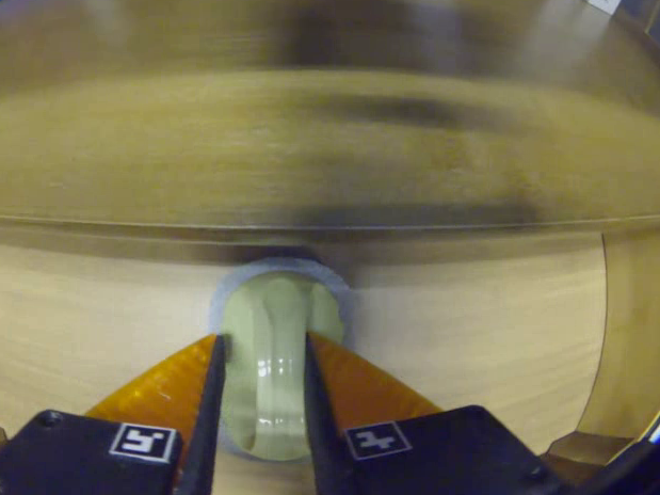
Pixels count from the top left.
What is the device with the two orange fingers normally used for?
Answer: It is used to grasp and hold objects.
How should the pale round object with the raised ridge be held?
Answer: Gently, by its raised ridge
the spot at pixel (439, 217) further than 200mm from cam
Answer yes or no.
Answer: No.
Measure how far the spot at pixel (140, 399) and the spot at (251, 132) are from each other. Answer in millimeters.
Answer: 94mm.
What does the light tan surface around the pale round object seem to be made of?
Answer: Wood or wood-look material
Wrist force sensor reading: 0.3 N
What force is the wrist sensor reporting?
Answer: 0.3 N
Where along the depth axis is the spot at (251, 132), counting from the camera (millimeters)?
Answer: 80mm.
What is the distance between the camera and the spot at pixel (529, 205) (millimeters)?
Answer: 85mm.
